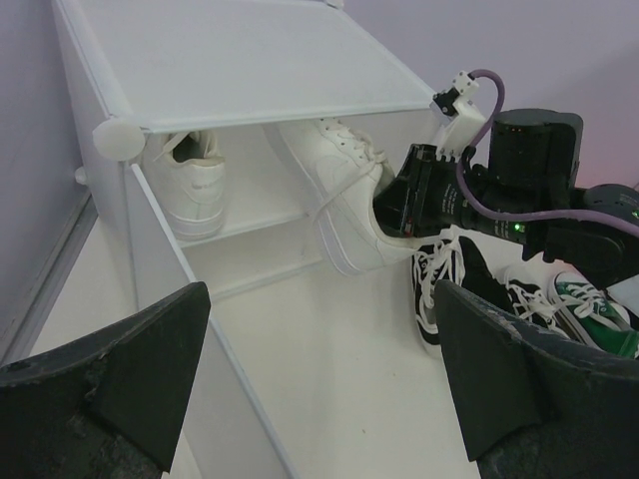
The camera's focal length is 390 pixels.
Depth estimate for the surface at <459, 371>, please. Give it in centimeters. around 12.0 centimeters
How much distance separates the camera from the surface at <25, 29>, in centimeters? around 44.6 centimeters
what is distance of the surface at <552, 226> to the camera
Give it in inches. around 12.6 inches
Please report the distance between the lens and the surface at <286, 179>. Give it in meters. around 0.573 meters
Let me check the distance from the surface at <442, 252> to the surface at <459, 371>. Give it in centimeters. around 57.6 centimeters
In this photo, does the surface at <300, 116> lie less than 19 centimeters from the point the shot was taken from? no
